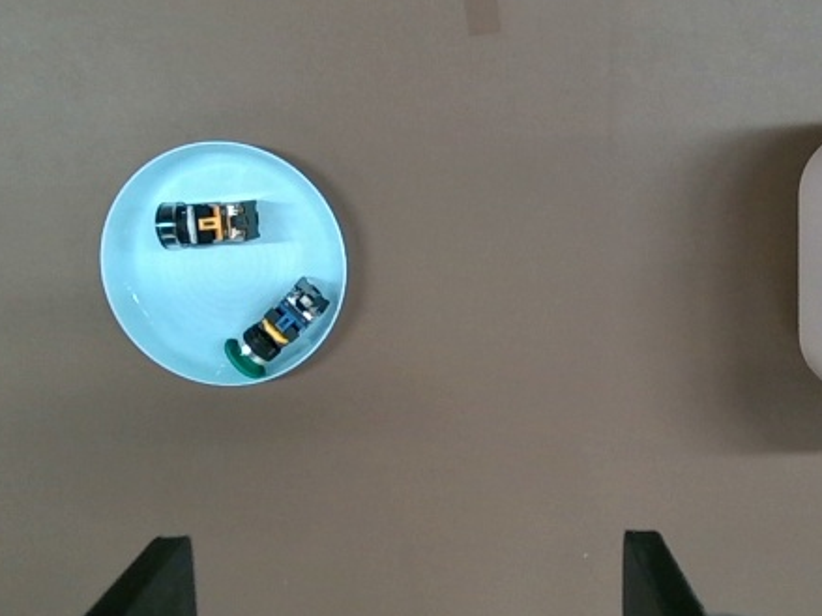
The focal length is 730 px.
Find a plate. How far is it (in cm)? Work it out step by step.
Location: (180, 300)
Edges: (102, 264), (345, 264)
Apparent size = 345 - 102 = 243 px
Actual size ≈ 18.4 cm
Distance from the camera = focal length * actual size / apparent size = 730 * 18.4 / 243 = 55.3 cm
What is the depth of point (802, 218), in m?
0.52
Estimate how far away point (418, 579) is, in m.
0.60
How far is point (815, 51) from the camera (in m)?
0.53
